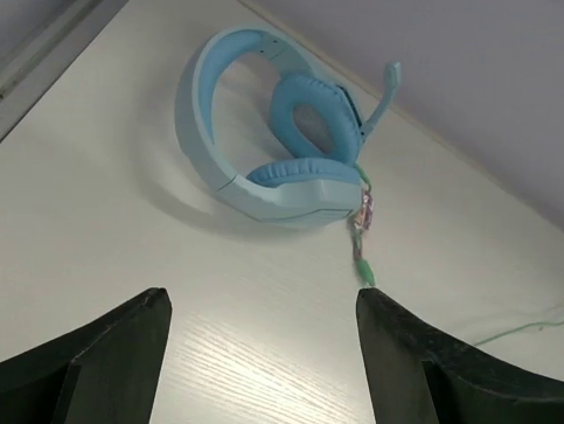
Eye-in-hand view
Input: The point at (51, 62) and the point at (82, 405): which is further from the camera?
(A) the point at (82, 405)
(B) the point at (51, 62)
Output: B
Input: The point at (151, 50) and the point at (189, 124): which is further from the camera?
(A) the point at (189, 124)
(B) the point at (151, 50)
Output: B
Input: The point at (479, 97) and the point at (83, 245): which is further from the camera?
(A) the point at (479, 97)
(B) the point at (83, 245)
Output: A
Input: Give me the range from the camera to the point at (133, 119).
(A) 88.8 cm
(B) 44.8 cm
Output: B
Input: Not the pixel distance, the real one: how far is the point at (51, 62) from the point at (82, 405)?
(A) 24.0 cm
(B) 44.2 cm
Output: B
